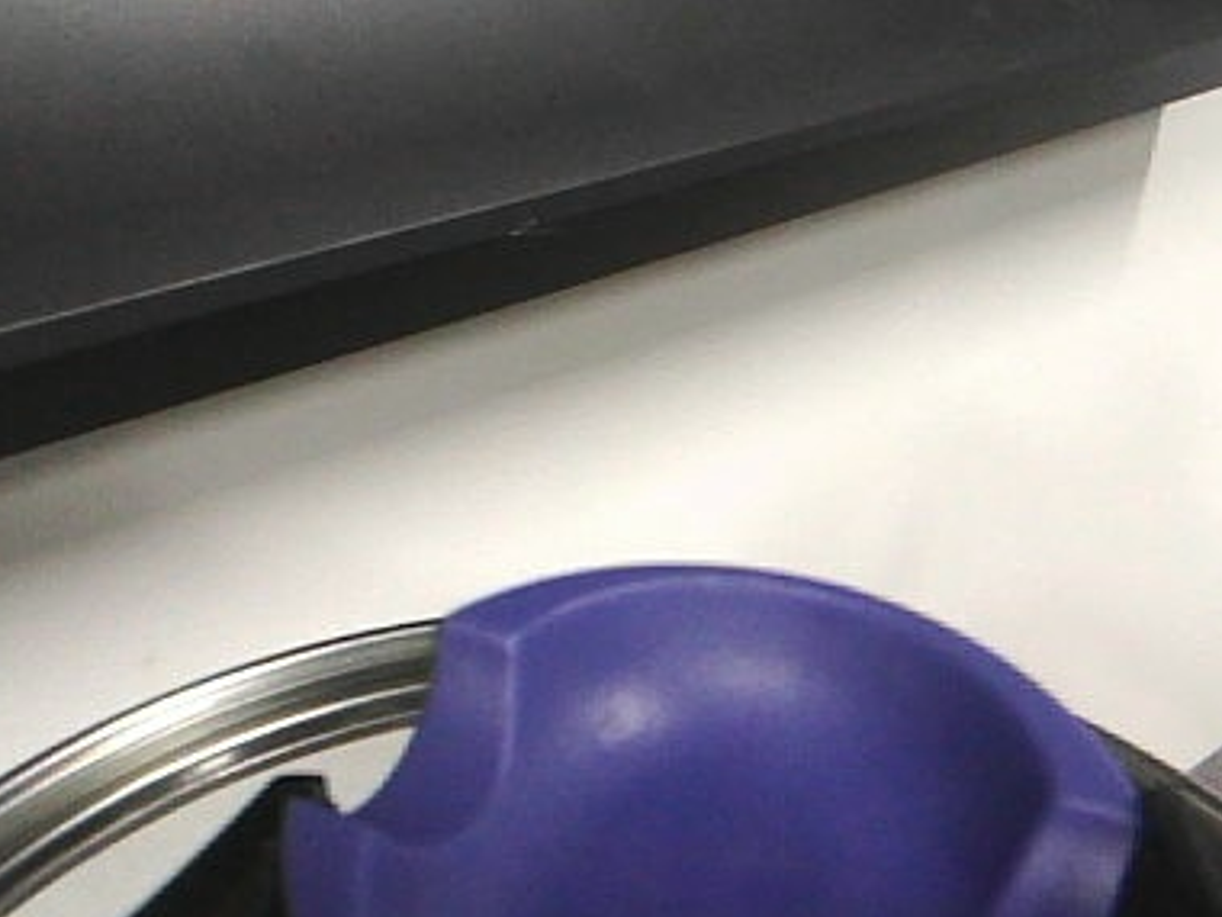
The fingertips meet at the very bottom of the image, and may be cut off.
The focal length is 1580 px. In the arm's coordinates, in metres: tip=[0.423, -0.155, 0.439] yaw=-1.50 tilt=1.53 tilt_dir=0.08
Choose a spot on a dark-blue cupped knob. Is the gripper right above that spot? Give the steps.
Dark-blue cupped knob: at (715, 912)
Where the gripper would land: (729, 898)
Gap right in the picture ≈ -0.001 m
Gap up in the picture ≈ -0.006 m
Picture right, in the arm's axes = (cos(yaw), sin(yaw)) = (cos(-1.50), sin(-1.50)) = (0.071, -0.997)
Picture up, in the arm's axes = (-sin(yaw), cos(yaw)) = (0.997, 0.071)
Move = gap right * picture right + gap up * picture up = -0.001 * (0.071, -0.997) + (-0.006) * (0.997, 0.071) = (-0.006, 0.001) m
New position = tip + move = (0.423, -0.155) + (-0.006, 0.001) = (0.417, -0.154) m
Length of the move = sqrt((-0.006)^2 + 0.001^2) = 0.006 m
Lined up (within 0.02 m)? 0.006 < 0.02, so yes
